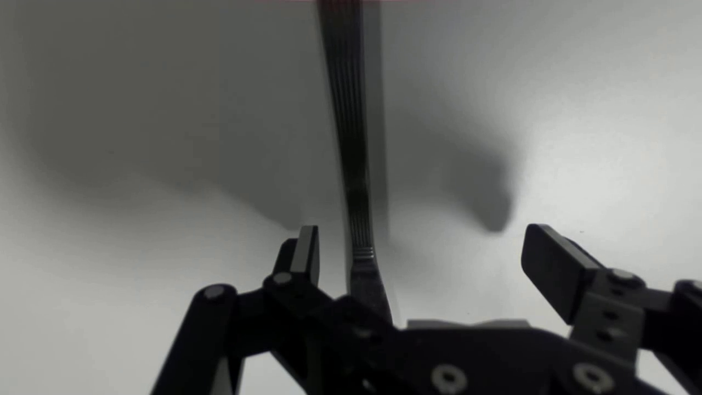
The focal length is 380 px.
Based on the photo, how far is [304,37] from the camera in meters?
0.140

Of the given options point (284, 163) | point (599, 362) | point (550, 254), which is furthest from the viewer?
point (284, 163)

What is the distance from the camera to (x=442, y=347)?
0.080 m

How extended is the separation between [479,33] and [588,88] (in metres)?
0.049

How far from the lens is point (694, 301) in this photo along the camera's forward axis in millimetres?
100

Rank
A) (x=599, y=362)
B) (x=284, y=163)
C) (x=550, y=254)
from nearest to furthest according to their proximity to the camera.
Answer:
(x=599, y=362)
(x=550, y=254)
(x=284, y=163)

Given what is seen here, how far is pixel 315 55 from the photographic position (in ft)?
0.466

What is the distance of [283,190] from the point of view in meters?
0.164

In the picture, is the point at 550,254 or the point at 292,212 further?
the point at 292,212

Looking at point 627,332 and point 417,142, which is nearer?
point 627,332

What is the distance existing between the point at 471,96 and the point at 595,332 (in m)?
0.094

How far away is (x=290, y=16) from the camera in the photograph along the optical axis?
137 mm

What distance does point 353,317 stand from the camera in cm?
9.1

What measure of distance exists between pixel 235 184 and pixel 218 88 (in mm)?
40

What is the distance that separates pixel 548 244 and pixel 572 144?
0.149ft

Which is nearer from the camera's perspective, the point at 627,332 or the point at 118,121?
the point at 627,332

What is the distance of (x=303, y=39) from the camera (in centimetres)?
14.0

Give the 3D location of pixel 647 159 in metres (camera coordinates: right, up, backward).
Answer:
(0.126, 0.016, -0.157)

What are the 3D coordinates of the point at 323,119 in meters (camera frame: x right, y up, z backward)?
(-0.009, 0.031, -0.151)

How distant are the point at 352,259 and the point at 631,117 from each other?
12.9 centimetres

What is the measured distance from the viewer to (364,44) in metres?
0.141

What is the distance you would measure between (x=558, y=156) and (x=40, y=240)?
235 mm

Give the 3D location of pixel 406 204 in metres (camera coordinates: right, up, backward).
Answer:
(0.027, -0.003, -0.166)
